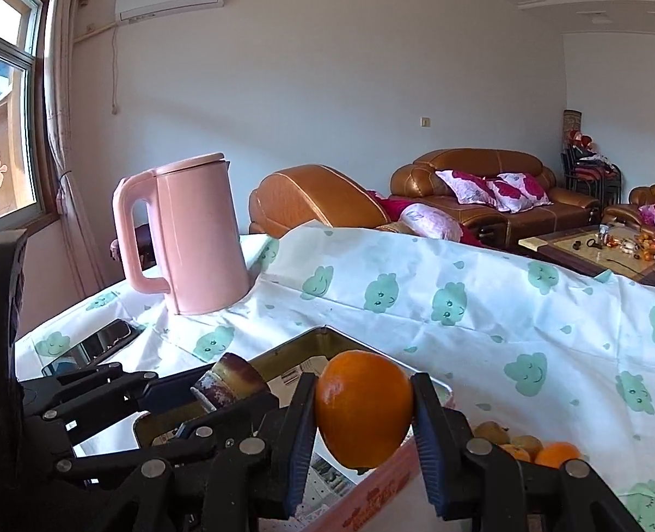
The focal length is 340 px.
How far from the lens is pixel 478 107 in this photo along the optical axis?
114.06 inches

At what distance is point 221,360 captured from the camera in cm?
16.2

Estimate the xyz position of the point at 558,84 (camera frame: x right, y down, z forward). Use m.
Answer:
(2.975, -2.555, 3.192)

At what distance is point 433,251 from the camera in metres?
0.435

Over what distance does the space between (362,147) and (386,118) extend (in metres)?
0.351

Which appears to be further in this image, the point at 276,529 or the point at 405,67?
the point at 405,67

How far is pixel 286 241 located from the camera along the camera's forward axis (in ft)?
1.770

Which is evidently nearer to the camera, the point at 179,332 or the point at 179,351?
the point at 179,351

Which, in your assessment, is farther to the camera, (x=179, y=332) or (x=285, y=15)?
(x=285, y=15)

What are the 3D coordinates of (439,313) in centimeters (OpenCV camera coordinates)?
(13.5, 5.7, 38.6)

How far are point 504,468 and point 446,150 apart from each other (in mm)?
3100

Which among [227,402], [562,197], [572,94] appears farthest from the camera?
[572,94]

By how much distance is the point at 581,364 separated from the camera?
0.256m

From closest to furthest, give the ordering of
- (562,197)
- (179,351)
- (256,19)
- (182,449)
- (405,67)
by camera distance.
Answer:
1. (182,449)
2. (179,351)
3. (256,19)
4. (405,67)
5. (562,197)

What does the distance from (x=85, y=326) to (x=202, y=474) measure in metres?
0.485

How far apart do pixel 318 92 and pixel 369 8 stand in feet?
3.176

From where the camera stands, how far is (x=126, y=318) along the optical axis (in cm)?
45.6

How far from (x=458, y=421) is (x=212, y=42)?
2683 millimetres

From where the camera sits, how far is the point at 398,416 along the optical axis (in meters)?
0.094

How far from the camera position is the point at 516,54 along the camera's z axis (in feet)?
9.375

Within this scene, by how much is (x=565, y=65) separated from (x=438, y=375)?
517.1cm

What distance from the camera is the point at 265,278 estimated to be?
519mm

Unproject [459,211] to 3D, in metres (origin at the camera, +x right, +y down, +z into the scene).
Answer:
(0.871, -0.379, 2.095)
